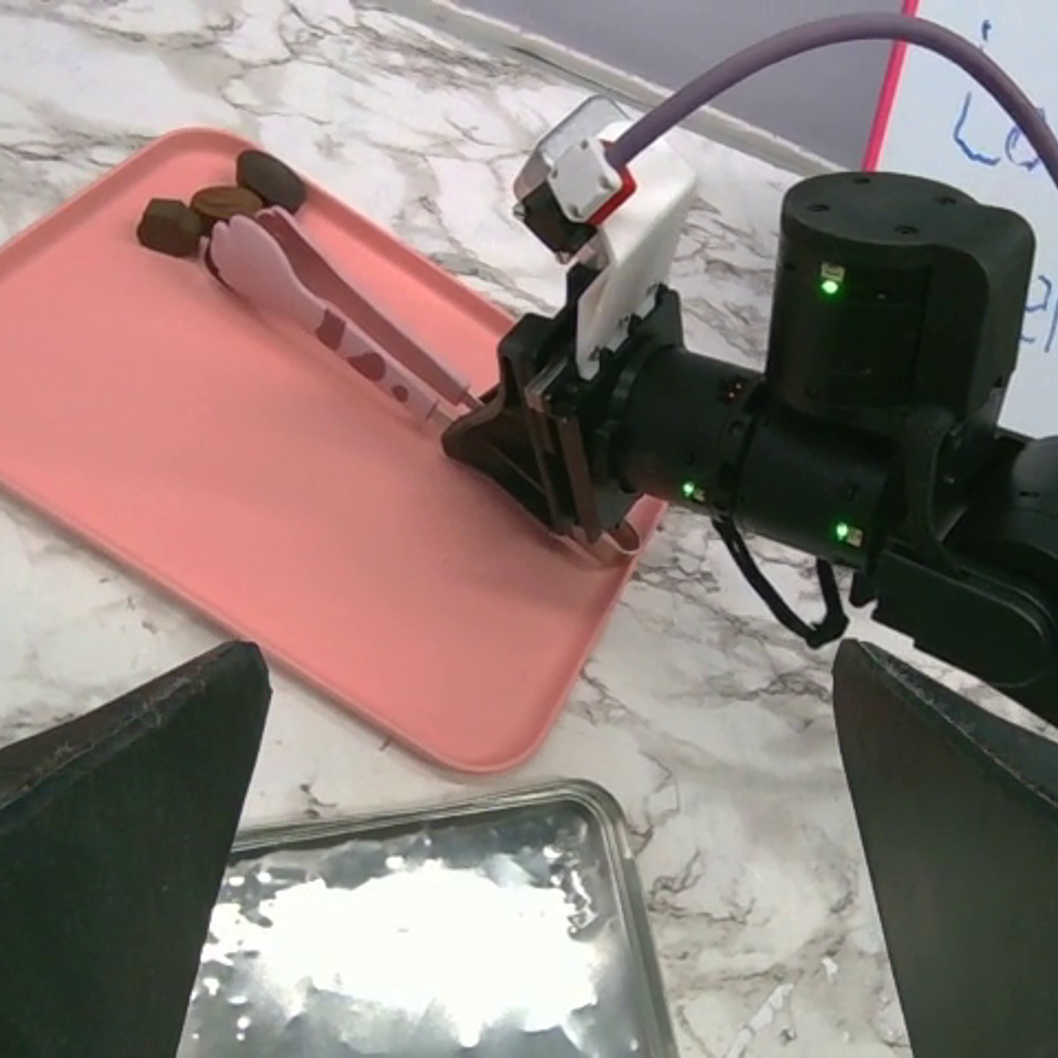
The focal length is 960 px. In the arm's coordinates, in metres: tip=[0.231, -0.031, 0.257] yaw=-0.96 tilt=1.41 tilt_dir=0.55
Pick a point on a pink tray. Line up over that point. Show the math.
Pink tray: pixel (173, 419)
Spot straight below the gripper: (317, 911)
Error right in the picture ~ -0.089 m
Error up in the picture ~ 0.194 m
Picture right, in the arm's axes = (cos(yaw), sin(yaw)) = (cos(-0.96), sin(-0.96)) = (0.574, -0.819)
Picture up, in the arm's axes = (-sin(yaw), cos(yaw)) = (0.819, 0.574)
Move = error right * picture right + error up * picture up = -0.089 * (0.574, -0.819) + 0.194 * (0.819, 0.574) = (0.108, 0.184) m
Goal = tip + move = (0.231, -0.031) + (0.108, 0.184) = (0.339, 0.153) m
Distance to move = sqrt(0.108**2 + 0.184**2) = 0.213 m
Lined up to begin with (within 0.02 m)? 0.213 >= 0.02, so no
